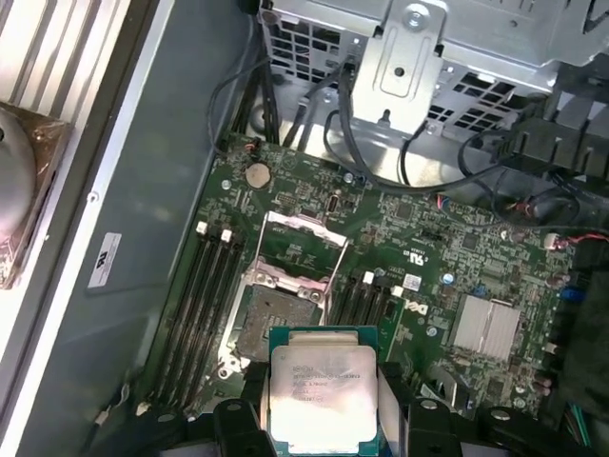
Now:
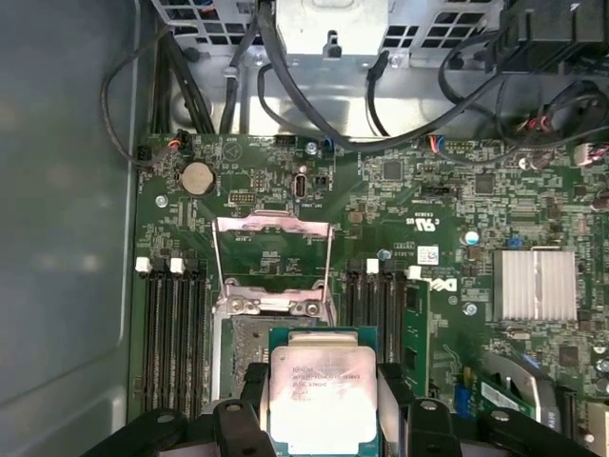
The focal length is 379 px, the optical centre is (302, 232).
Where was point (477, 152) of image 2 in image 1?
[471, 216]
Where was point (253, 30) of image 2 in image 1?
[332, 79]
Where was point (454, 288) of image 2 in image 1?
[424, 313]
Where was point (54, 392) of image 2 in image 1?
[128, 298]
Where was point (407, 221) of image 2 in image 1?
[404, 252]
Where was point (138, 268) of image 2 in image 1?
[197, 229]
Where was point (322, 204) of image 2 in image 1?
[344, 221]
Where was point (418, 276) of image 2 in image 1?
[399, 295]
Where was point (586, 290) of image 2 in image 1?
[523, 343]
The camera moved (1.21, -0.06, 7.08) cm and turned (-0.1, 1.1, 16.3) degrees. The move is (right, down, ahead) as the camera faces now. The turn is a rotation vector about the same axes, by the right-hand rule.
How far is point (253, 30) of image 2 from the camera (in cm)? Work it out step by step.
Match in image 1: (332, 79)
Lens distortion: small
With the camera's turn undone = (332, 79) rotated by (0.1, -1.1, -16.3) degrees = (281, 77)
Shift in y = 77 - 30 = 47 px
Pixels from centre = 77 - 232 = -155 px
Depth = (focal length · move down - pixels from centre · move ahead) / shift = (379 · (-0.06) - (-155) · 7.08) / 47 = (-22.74 - (-1097.4)) / 47 = 1074.66 / 47 = 22.9 cm
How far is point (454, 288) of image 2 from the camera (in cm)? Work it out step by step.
Match in image 1: (424, 313)
Lens distortion: small
With the camera's turn undone = (424, 313) rotated by (0.1, -1.1, -16.3) degrees = (434, 276)
Shift in x = 434 - 454 = -20 px
Pixels from centre = 434 - 302 = 132 px
Depth = (focal length · move right - pixels from centre · move ahead) / shift = (379 · 1.21 - 132 · 7.08) / (-20) = (458.59 - 934.56) / (-20) = -475.97 / (-20) = 23.8 cm
